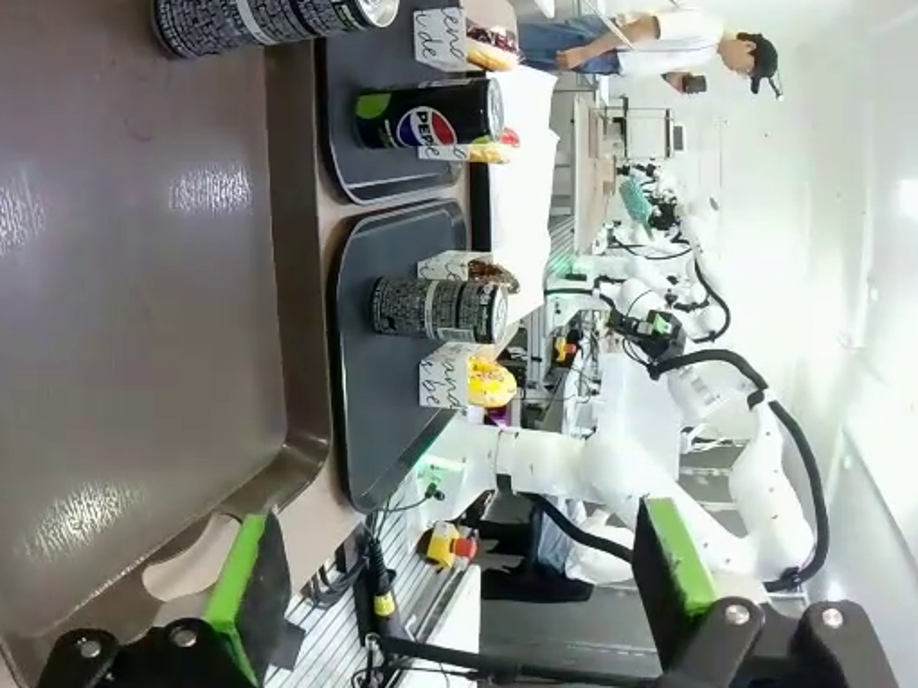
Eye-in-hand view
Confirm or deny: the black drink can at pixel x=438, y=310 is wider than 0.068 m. no
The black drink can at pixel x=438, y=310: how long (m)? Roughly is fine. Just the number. 0.12
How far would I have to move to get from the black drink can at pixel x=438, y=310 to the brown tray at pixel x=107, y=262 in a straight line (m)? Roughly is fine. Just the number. 0.32
